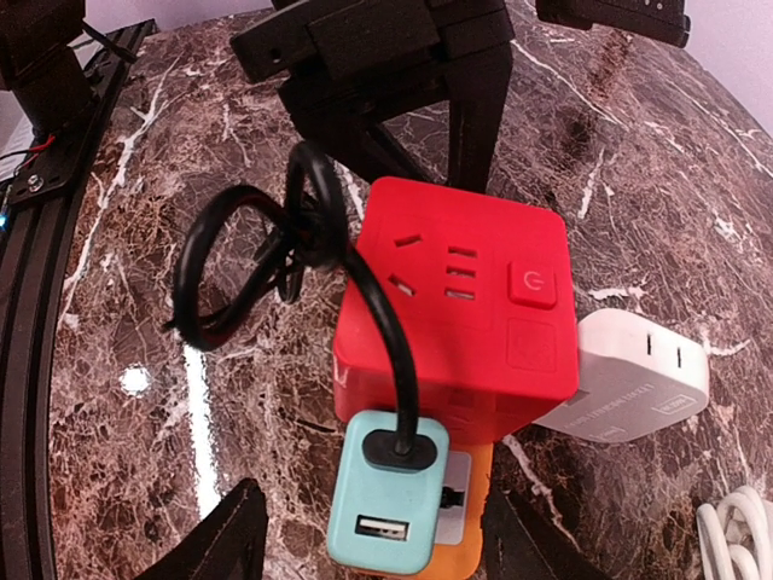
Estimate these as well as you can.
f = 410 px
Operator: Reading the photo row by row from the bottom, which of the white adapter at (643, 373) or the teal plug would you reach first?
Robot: the teal plug
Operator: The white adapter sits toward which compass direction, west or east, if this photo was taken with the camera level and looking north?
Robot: east
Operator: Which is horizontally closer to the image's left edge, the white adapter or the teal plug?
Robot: the teal plug
